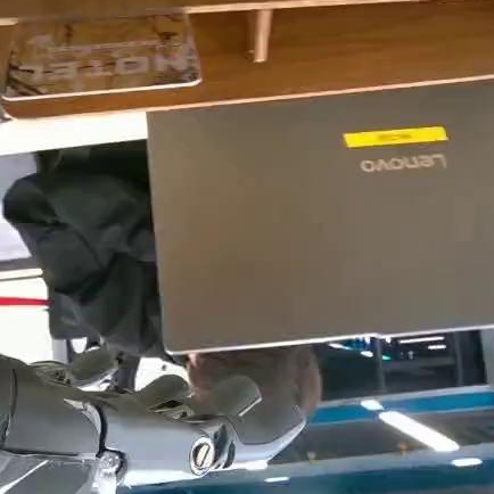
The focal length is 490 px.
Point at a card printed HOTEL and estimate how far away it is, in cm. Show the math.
Location: (100, 55)
Endpoints: (1, 61), (196, 49)
Size in the image = sqrt((196 - 1)^2 + (61 - 49)^2) = 195 px
Physical size ≈ 5.7 cm
Distance from the camera = focal length * physical size / size in the image = 490 * 5.7 / 195 = 14.3 cm
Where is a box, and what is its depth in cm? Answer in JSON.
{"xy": [373, 43], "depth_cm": 18.5}
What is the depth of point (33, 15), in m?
0.150
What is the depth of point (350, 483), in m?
3.749
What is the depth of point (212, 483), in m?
3.814
